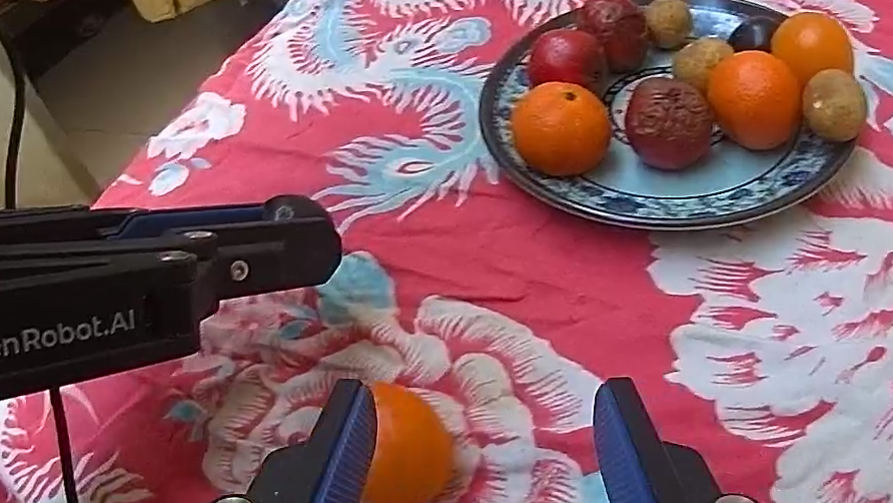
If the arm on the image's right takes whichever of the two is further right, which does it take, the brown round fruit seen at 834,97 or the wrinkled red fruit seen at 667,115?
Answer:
the brown round fruit
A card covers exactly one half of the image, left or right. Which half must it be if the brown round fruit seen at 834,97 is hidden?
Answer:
right
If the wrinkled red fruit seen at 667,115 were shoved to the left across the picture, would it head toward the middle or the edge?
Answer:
the middle
